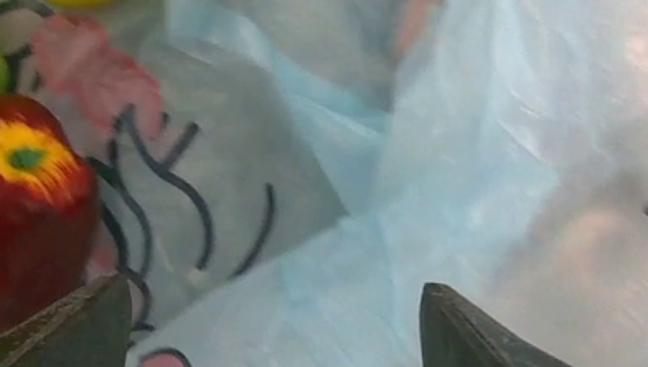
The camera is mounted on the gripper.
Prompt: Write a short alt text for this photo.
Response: A robot gripper's view of a crinkled pale blue sheet beside a shiny red object on a patterned surface.

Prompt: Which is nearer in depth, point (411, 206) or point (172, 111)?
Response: point (411, 206)

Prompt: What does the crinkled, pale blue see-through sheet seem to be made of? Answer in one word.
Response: Plastic

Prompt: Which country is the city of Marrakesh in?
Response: Marrakesh is in Morocco.

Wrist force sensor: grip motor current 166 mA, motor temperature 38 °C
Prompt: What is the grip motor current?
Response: The grip motor current is 166 mA.

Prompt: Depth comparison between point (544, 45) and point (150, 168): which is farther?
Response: point (150, 168)

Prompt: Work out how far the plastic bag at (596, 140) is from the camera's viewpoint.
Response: 22.1 cm

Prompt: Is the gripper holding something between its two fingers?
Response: No, there is nothing gripped between the fingers.

